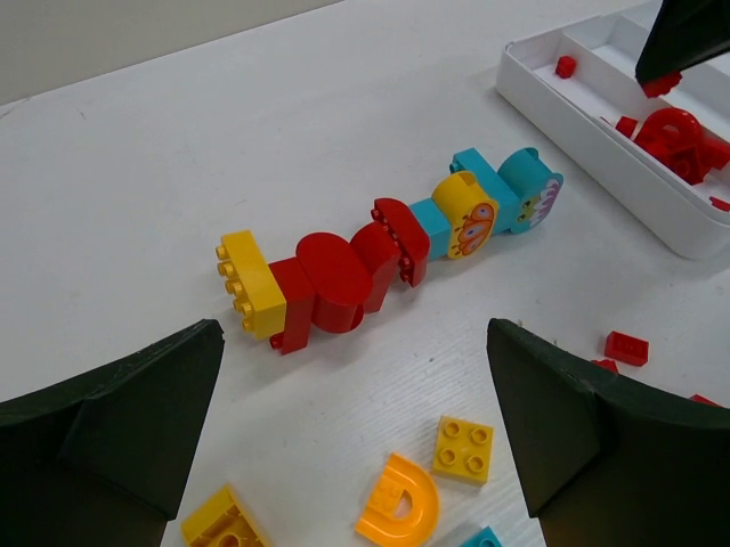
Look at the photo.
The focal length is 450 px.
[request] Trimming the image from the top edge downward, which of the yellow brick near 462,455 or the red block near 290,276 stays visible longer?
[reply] the yellow brick
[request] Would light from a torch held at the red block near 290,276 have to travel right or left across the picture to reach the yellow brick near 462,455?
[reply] right
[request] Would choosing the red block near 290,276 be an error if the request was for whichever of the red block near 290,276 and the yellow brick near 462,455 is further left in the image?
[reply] no
